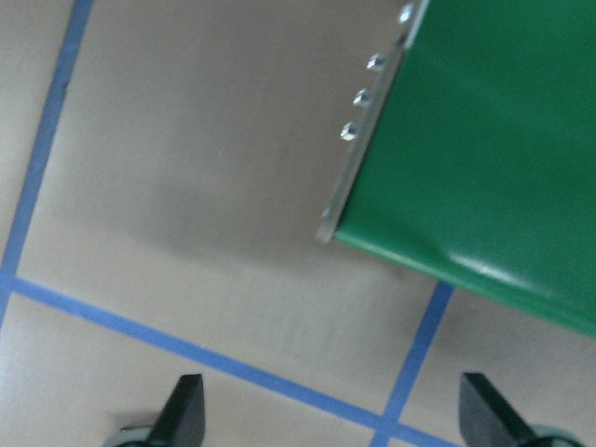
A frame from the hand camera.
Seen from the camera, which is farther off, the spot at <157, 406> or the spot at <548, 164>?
The spot at <157, 406>.

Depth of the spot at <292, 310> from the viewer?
Around 9.7 inches.

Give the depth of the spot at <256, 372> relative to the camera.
Around 9.9 inches.

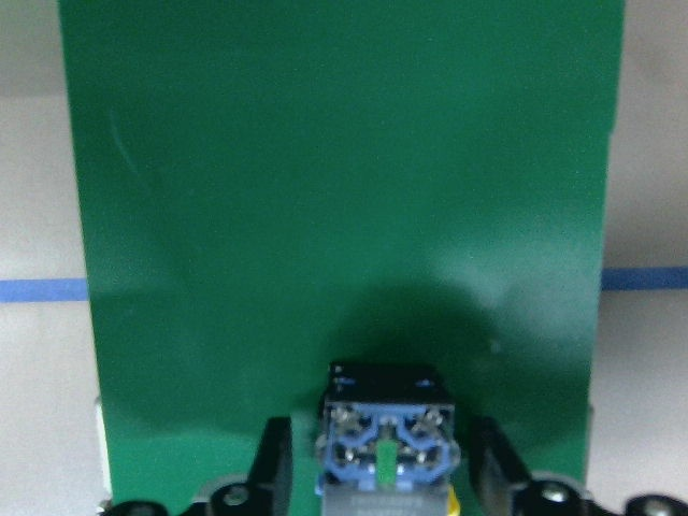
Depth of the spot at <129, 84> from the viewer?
Around 5.2 inches.

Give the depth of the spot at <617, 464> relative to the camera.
Around 9.4 inches.

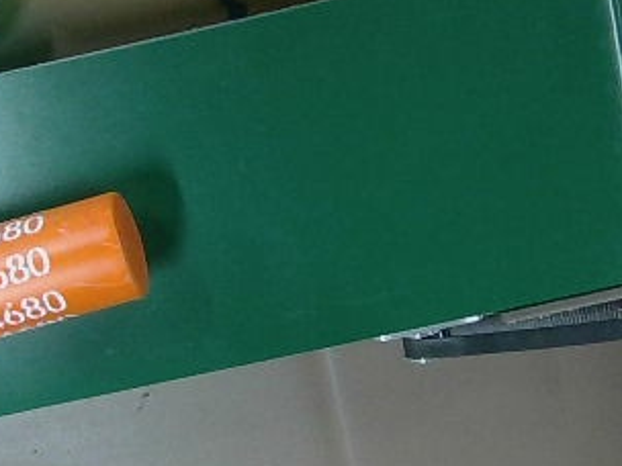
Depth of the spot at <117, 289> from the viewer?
Around 15.4 inches.

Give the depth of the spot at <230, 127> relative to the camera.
Around 15.8 inches.

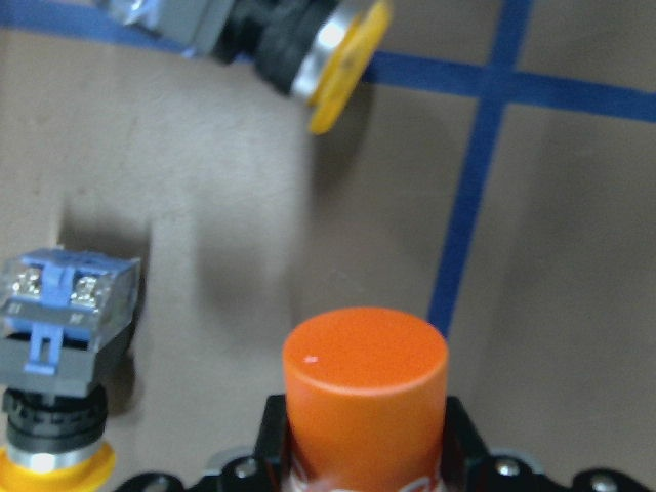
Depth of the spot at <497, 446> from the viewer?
Around 8.0 inches.

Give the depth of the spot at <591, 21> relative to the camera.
Around 6.0 inches.

